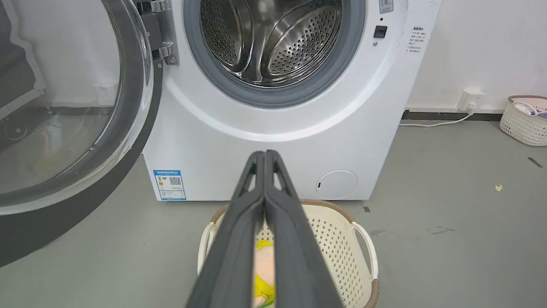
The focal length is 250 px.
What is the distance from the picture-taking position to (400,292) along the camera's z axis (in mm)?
557

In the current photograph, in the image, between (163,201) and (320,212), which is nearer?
(320,212)

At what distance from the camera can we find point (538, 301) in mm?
538

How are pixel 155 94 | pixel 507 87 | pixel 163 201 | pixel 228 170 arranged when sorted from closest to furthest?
pixel 155 94 → pixel 228 170 → pixel 163 201 → pixel 507 87

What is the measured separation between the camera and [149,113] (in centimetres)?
43.7

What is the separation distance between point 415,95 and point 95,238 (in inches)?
51.79

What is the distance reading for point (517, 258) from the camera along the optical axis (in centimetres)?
62.6

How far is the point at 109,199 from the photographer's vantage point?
0.728 metres

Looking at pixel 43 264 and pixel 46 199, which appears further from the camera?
pixel 43 264

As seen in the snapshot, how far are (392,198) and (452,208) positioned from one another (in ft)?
0.578

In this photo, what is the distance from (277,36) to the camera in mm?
805

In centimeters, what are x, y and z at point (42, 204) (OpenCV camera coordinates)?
(-23.8, 5.3, 24.7)

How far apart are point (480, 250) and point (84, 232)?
3.395ft

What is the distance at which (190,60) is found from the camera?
1.597ft

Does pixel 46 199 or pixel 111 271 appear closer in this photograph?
pixel 46 199

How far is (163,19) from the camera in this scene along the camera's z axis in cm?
43.0

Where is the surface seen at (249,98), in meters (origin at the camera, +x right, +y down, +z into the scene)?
(-0.054, -0.123, 0.544)

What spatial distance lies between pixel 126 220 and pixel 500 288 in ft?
3.111

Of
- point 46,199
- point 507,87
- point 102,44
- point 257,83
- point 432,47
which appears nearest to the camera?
point 46,199

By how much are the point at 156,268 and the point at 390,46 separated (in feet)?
2.296

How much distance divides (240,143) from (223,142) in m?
0.039

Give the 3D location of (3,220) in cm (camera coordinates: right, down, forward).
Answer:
(-30.6, 7.6, 26.6)

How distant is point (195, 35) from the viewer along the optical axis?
0.458 m
